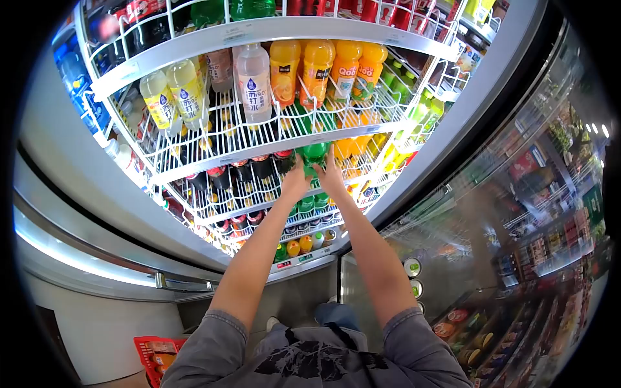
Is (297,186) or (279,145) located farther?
(297,186)

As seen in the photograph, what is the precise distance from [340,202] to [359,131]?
174 mm

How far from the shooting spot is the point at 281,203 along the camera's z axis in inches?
17.25

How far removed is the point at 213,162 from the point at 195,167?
1.67 inches

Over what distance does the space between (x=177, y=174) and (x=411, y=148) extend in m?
0.710

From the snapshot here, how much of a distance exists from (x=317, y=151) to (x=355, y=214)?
20.4 cm

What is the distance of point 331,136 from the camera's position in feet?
1.398

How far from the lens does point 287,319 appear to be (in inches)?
53.42

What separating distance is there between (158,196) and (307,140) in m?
0.405

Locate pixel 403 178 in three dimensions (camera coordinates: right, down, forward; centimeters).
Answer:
(26.7, -3.4, 57.2)

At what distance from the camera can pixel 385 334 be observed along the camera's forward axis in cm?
25.2

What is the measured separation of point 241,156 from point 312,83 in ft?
0.721

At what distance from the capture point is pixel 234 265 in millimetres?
317

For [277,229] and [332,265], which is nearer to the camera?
[277,229]

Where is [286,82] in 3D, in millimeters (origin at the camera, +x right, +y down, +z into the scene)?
(-65, -237, 391)

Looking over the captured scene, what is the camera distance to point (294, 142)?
41.2 cm

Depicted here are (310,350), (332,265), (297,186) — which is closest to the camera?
(310,350)

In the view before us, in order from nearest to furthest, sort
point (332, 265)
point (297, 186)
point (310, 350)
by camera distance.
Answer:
point (310, 350)
point (297, 186)
point (332, 265)

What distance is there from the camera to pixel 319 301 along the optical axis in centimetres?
137.5

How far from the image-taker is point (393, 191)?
24.40 inches

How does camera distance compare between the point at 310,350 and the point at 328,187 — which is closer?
the point at 310,350

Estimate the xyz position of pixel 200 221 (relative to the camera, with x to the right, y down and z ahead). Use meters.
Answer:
(-0.407, 0.112, 0.612)

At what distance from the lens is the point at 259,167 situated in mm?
616
